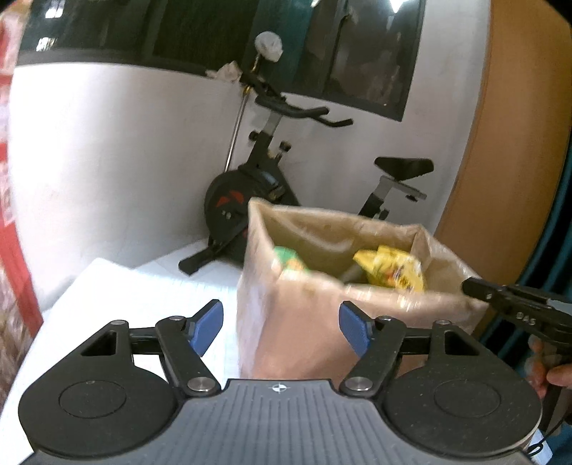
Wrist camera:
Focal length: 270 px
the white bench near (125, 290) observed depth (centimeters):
44.9
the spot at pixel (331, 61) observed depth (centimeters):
128.7
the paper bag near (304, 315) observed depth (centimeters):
21.0
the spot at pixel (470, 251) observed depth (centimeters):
62.3
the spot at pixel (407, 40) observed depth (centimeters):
98.5
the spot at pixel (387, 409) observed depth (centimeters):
4.9
